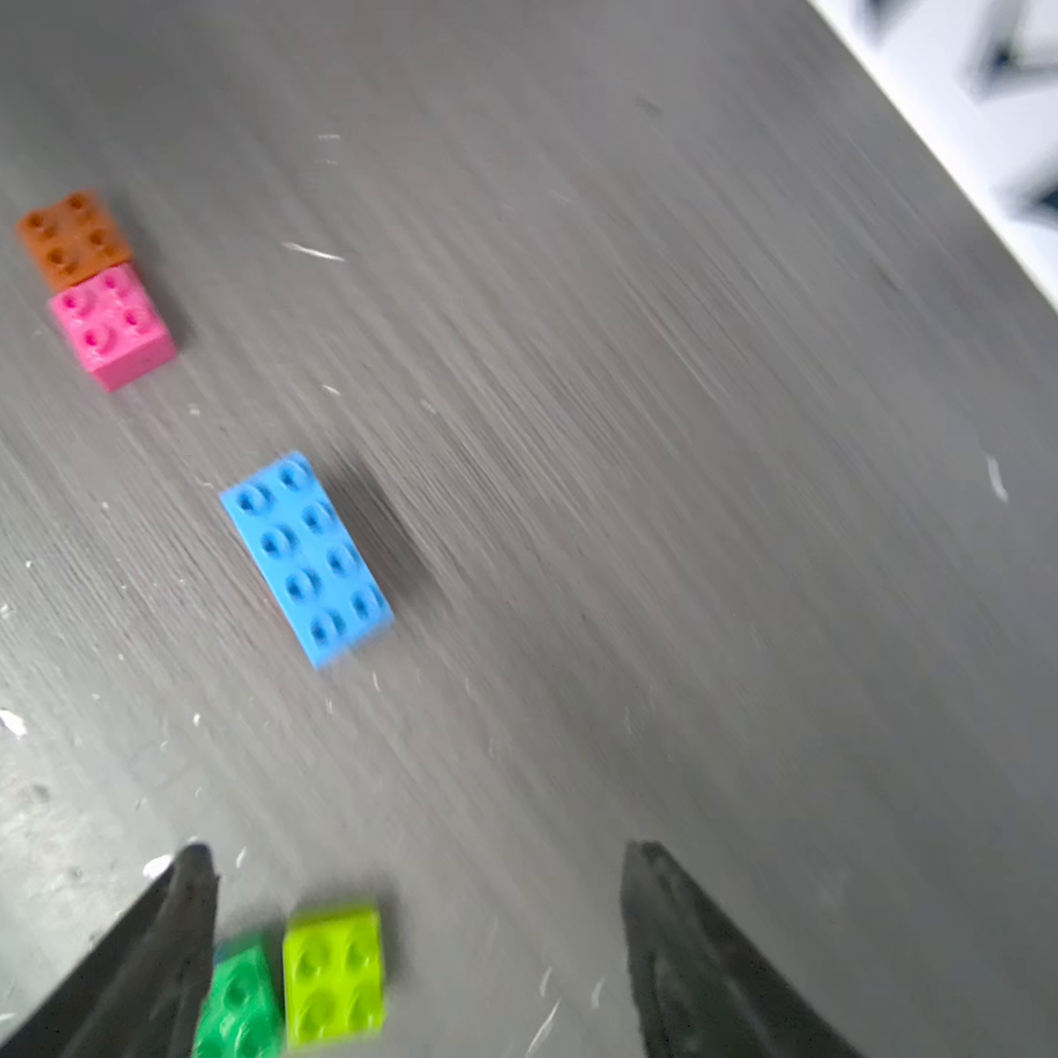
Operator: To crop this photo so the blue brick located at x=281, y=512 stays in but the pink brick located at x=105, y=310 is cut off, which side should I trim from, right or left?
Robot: Left.
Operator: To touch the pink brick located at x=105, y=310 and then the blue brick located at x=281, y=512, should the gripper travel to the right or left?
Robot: Right.
